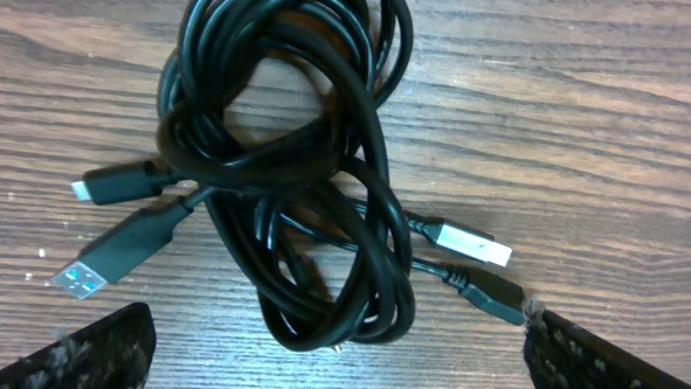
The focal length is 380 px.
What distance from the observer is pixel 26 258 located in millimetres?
142

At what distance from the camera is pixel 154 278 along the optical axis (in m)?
0.148

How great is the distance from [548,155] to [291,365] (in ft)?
0.450

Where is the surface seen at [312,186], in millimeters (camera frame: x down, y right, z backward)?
(-2, -9, -100)

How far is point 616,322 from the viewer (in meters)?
0.171

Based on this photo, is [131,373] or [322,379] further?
[322,379]

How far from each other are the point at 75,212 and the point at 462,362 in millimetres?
169

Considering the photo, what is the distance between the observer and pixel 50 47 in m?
0.130

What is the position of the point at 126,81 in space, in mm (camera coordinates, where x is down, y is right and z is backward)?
(-40, -78, -134)

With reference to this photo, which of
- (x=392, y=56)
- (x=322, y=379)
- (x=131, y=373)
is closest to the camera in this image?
(x=131, y=373)

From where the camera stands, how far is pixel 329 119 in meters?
0.135

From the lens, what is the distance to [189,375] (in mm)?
156

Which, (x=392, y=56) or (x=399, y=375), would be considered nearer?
(x=392, y=56)

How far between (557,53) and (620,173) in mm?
58

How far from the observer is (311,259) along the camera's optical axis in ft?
0.500

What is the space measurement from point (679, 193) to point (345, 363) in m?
0.162

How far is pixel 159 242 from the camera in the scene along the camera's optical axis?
0.410 ft
